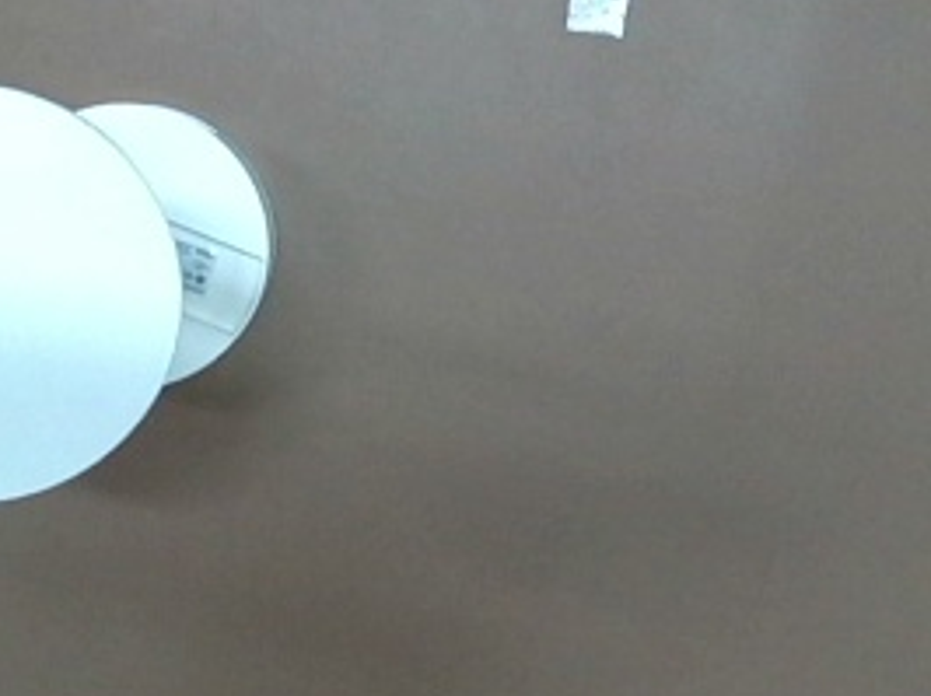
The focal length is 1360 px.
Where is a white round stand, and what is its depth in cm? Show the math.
Location: (211, 197)
Edges: (155, 105), (233, 341)
Apparent size = sqrt((233 - 155)**2 + (341 - 105)**2) = 249 px
Physical size ~ 10.2 cm
Distance = focal length * physical size / apparent size = 1360 * 10.2 / 249 = 55.7 cm
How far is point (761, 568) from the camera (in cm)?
58.9
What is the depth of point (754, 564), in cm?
58.9
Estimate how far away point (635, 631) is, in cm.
59.3
